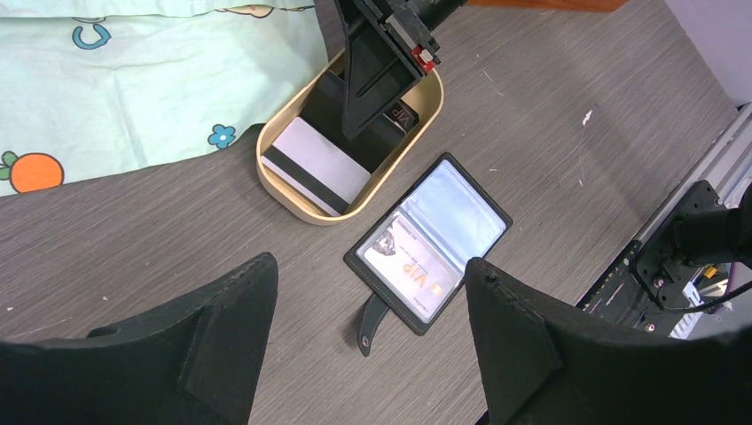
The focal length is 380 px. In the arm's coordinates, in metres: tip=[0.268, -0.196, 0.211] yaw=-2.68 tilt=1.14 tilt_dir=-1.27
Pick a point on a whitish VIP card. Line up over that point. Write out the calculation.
Whitish VIP card: pixel (400, 256)
Where the gripper would land: (301, 287)
Error right in the image: about 0.088 m
Error up in the image: about 0.030 m
Image right, in the arm's axes = (cos(yaw), sin(yaw)) = (cos(-2.68), sin(-2.68)) = (-0.895, -0.445)
Image up, in the arm's axes = (-sin(yaw), cos(yaw)) = (0.445, -0.895)
Move = error right * image right + error up * image up = 0.088 * (-0.895, -0.445) + 0.030 * (0.445, -0.895) = (-0.065, -0.066) m
Goal = tip + move = (0.268, -0.196) + (-0.065, -0.066) = (0.203, -0.262) m
Distance to move = sqrt((-0.065)^2 + (-0.066)^2) = 0.093 m
Lined up already (within 0.02 m)? 0.093 >= 0.02, so no
